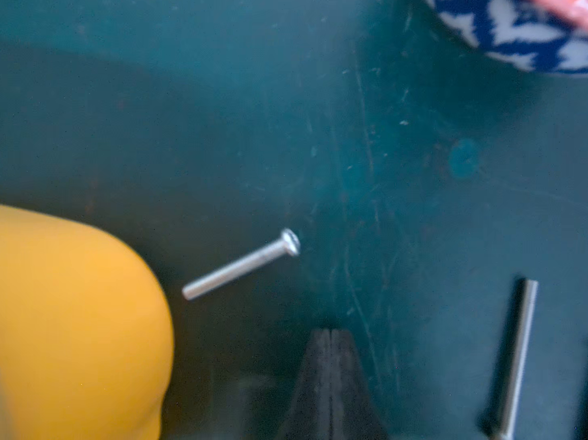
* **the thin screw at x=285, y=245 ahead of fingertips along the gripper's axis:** 2cm
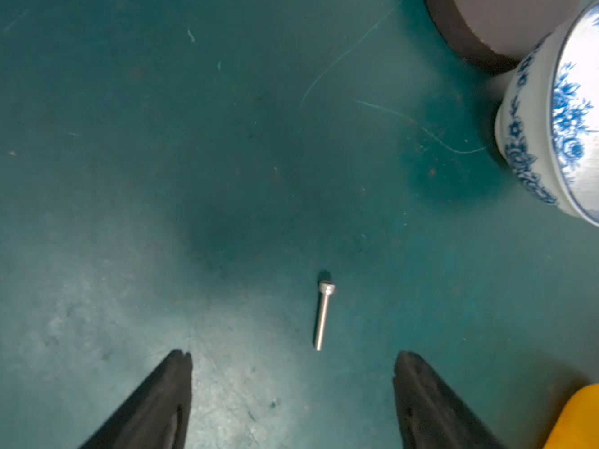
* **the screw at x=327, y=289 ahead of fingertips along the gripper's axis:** 6cm
